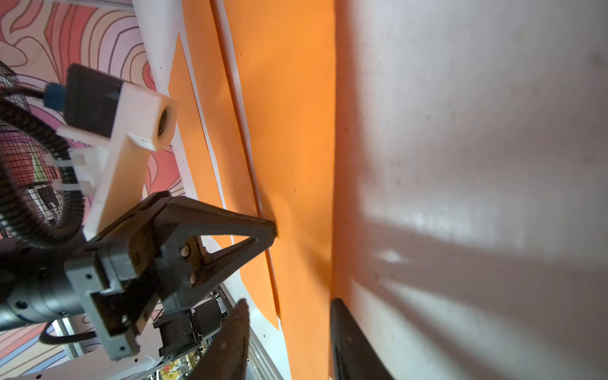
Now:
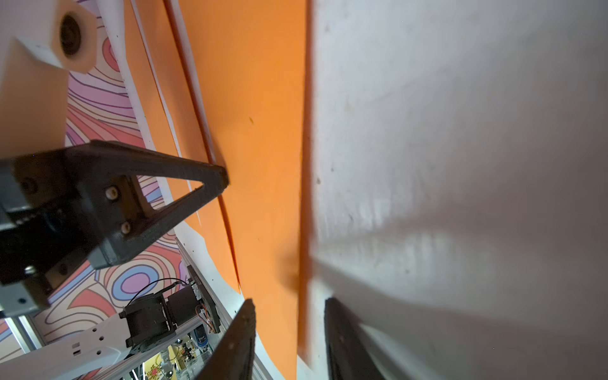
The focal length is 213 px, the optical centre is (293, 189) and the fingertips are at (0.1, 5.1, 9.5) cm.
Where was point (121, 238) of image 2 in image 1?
[189, 288]
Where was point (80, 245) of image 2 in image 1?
[156, 292]
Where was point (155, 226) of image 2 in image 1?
[216, 276]
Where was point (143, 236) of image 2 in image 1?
[206, 285]
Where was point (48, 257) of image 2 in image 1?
[134, 304]
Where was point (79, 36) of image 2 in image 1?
[165, 120]
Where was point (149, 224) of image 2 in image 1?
[210, 273]
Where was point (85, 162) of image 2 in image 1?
[169, 228]
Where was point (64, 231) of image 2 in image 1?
[145, 280]
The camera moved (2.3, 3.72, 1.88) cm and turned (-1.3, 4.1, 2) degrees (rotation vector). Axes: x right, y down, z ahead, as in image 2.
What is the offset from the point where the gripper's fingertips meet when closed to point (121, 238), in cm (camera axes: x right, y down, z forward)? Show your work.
Same point in image 1: (189, 288)
Lens distortion: small
Corrected for the turn = (189, 288) rotated by (1.3, -4.1, -2) degrees = (174, 290)
Shift in x = 174 - 121 = 53 px
Pixels from centre = 174 - 293 = -119 px
Depth = (focal length × move right - pixels from centre × move ahead) / shift = (213 × 2.3 - (-119) × 1.88) / 53 = (489.9 - (-223.72)) / 53 = 713.62 / 53 = 13.5 cm
Right of the camera ≈ -11.0 cm
Down from the camera ≈ 2.9 cm
Offset = (right, down, depth) - fingertips = (-11.0, 2.9, 13.5) - (0.1, 5.1, 9.5) = (-11.1, -2.2, 4.0) cm
Between the fingers? no
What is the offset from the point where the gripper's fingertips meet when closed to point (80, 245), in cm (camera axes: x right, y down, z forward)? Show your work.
Same point in image 1: (156, 292)
Lens distortion: small
Corrected for the turn = (156, 292) rotated by (1.3, -4.1, -2) degrees = (139, 296)
Shift in x = 139 - 80 = 59 px
Pixels from centre = 139 - 293 = -154 px
Depth = (focal length × move right - pixels from centre × move ahead) / shift = (213 × 2.3 - (-154) × 1.88) / 59 = (489.9 - (-289.52)) / 59 = 779.42 / 59 = 13.2 cm
Right of the camera ≈ -13.2 cm
Down from the camera ≈ 3.3 cm
Offset = (right, down, depth) - fingertips = (-13.2, 3.3, 13.2) - (0.1, 5.1, 9.5) = (-13.3, -1.8, 3.7) cm
Between the fingers? no
